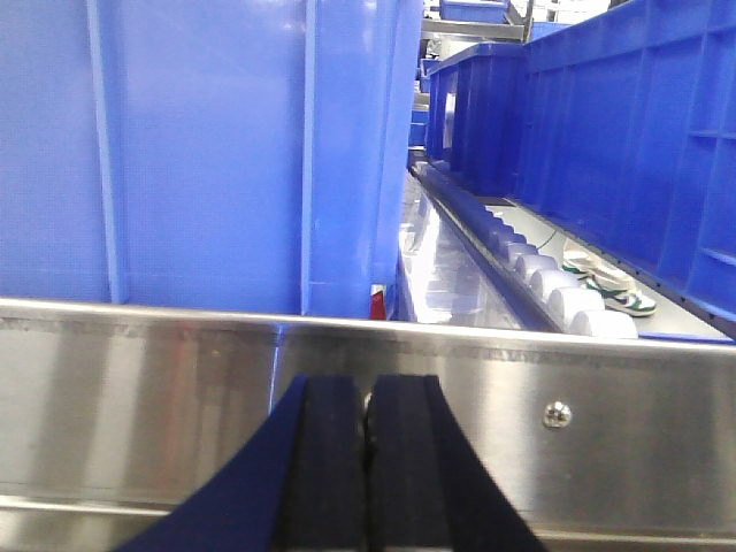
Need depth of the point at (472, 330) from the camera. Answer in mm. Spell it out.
Two hundred eight millimetres
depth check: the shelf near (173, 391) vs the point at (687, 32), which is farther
The point at (687, 32)
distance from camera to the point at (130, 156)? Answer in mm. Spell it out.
Two hundred thirteen millimetres
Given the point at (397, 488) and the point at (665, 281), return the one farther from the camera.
The point at (665, 281)
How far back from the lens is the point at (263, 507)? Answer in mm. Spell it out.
Seventy-one millimetres
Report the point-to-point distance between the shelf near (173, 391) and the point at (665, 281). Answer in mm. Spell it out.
Two hundred sixty-two millimetres
